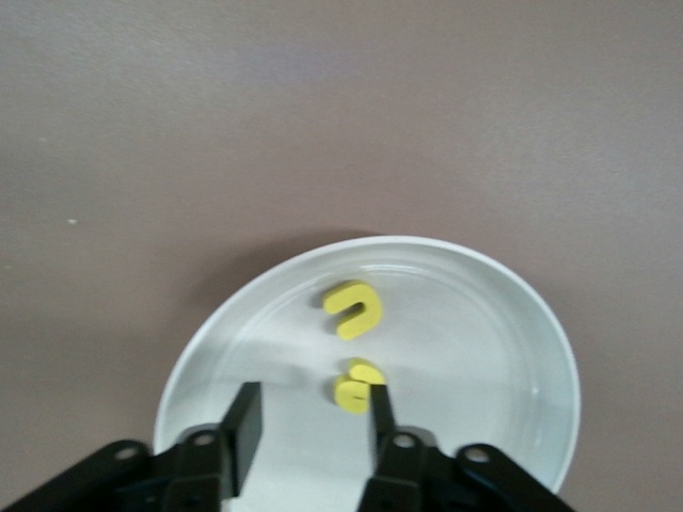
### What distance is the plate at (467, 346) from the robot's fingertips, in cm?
8.5

